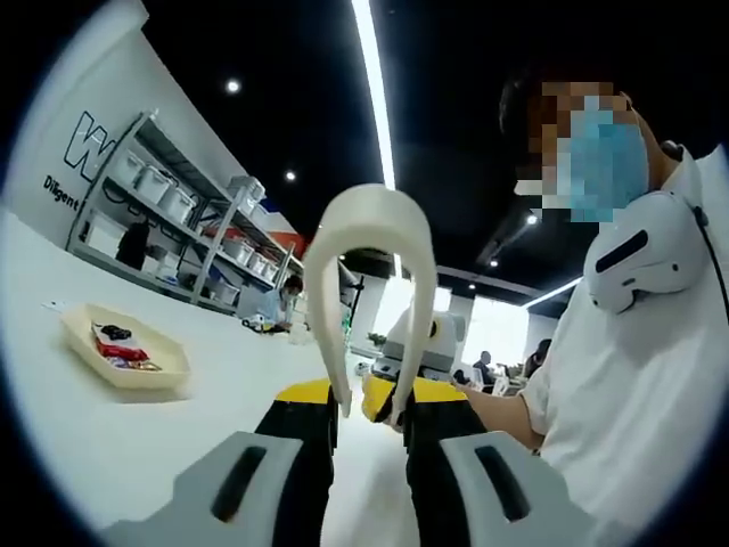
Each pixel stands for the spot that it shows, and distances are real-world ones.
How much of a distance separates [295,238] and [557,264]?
5.224 metres

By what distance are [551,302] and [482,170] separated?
4.470m

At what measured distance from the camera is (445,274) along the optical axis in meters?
5.280

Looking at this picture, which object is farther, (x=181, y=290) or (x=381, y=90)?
(x=181, y=290)

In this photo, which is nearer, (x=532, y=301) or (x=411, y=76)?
(x=411, y=76)

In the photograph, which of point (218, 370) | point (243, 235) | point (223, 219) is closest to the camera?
point (218, 370)

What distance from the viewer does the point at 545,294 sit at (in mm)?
4370

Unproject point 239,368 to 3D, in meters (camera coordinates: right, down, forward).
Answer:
(-0.271, 0.199, 0.421)

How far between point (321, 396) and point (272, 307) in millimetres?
2157

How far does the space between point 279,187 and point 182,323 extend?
371.7cm

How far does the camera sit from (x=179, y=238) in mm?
2088

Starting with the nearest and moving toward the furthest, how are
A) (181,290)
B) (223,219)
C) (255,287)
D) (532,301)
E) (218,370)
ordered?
(218,370)
(181,290)
(223,219)
(255,287)
(532,301)

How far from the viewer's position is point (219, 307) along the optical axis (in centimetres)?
237.4

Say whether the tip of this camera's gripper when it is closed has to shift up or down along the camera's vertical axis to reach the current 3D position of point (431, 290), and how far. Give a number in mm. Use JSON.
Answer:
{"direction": "up", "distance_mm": 46}

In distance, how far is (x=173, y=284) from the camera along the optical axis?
1749 millimetres

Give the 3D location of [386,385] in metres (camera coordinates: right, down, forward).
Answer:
(0.013, 0.083, 0.164)

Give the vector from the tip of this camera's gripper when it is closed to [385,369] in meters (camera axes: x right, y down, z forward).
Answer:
(0.018, 0.043, 0.096)

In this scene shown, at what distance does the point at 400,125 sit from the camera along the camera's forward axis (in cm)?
218.3

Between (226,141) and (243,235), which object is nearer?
(226,141)

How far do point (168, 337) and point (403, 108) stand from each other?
2485 millimetres

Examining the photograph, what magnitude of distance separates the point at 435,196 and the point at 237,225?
276.4 centimetres

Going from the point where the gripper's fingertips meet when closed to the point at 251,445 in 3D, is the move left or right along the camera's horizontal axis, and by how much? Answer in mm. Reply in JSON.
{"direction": "left", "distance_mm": 32}

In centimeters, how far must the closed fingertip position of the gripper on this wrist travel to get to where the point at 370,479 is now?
17.4

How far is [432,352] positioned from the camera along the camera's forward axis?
23.4 cm

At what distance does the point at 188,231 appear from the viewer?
174.6cm

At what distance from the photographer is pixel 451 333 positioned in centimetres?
24.0

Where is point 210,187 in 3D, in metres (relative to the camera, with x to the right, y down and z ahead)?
(-1.650, -0.888, 1.976)
